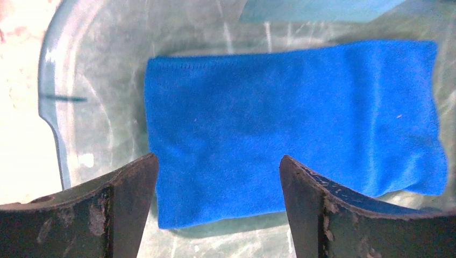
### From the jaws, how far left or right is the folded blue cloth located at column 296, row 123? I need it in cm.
About 7.2cm to the right.

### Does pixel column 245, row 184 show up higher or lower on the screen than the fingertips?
In the picture, pixel column 245, row 184 appears lower than the fingertips.

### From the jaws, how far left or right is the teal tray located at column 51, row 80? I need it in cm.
About 13.7cm to the left.

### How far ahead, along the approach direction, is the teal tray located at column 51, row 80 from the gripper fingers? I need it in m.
That'd be 0.067m.

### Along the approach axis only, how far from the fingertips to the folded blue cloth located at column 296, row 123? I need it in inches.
Roughly 2.6in.

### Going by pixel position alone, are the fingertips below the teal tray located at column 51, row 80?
Yes.

